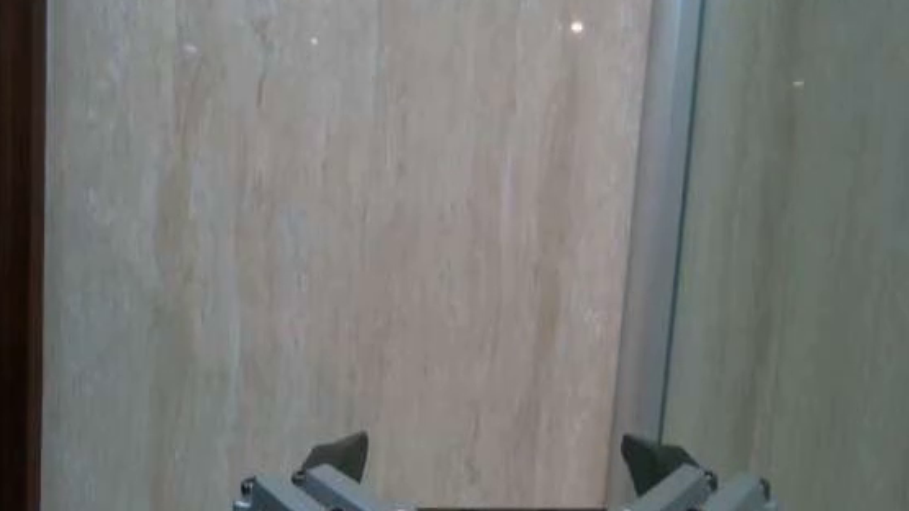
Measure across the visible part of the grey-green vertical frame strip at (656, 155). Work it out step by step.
True size ≈ 5.1 cm
Endpoints: (638, 154), (687, 159)
Size in the image = √((687 − 638)² + (159 − 154)²) = 49 px
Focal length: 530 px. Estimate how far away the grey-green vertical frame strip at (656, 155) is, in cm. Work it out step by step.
Distance from the camera = focal length × true size / size in the image = 530 × 5.1 / 49 = 55.2 cm
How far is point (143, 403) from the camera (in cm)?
42.8
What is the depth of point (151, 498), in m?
0.437
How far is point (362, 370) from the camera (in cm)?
47.0
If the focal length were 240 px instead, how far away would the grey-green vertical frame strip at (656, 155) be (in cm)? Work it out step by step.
Distance from the camera = focal length × true size / size in the image = 240 × 5.1 / 49 = 25.0 cm
